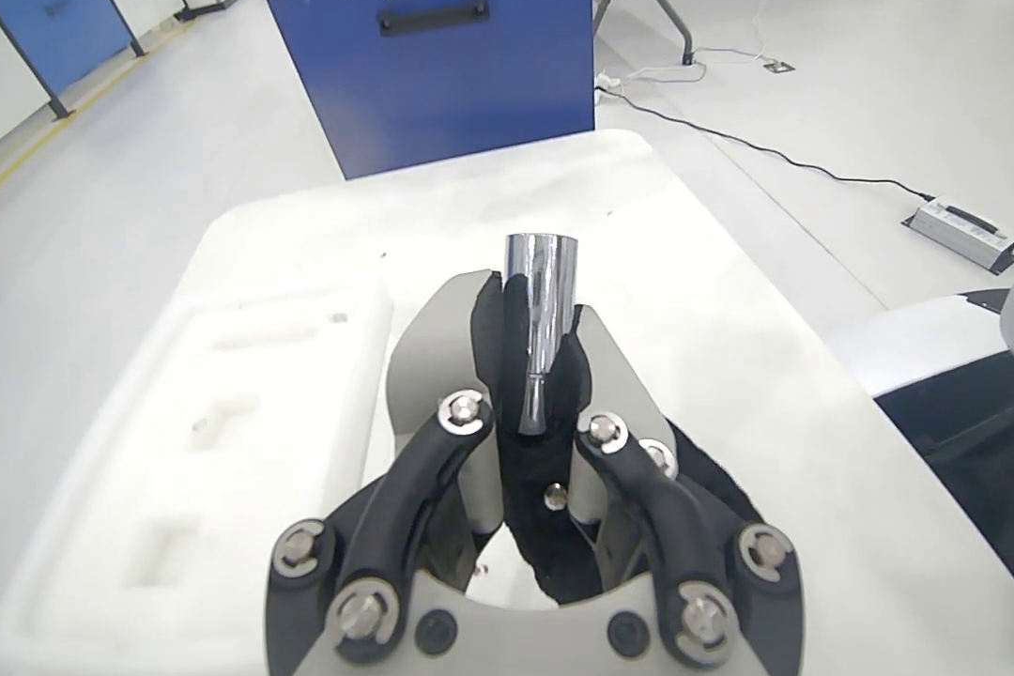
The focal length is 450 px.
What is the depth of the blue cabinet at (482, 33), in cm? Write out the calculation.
Real size ≈ 40.0 cm
Edges: (298, 71), (590, 12)
Size in pixels = √((590 − 298)² + (71 − 12)²) = 298 px
Depth = focal length × real size / size in pixels = 450 × 40.0 / 298 = 60.4 cm
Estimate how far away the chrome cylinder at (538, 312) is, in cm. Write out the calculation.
Real size ≈ 5.0 cm
Edges: (532, 435), (542, 234)
Size in pixels = √((542 − 532)² + (435 − 234)²) = 201 px
Depth = focal length × real size / size in pixels = 450 × 5.0 / 201 = 11.2 cm
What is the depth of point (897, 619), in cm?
22.1
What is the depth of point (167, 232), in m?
1.736
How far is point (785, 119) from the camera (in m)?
1.872
